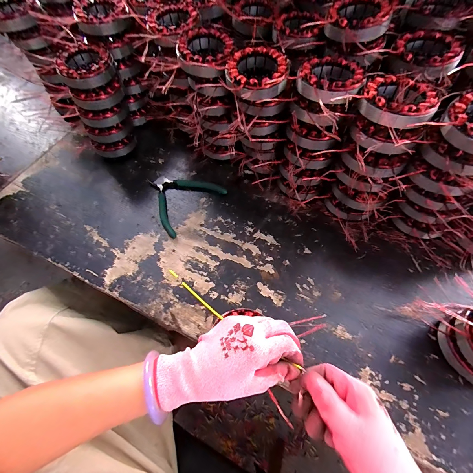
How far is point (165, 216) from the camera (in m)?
0.452
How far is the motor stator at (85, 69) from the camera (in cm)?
41.9
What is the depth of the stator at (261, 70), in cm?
35.1
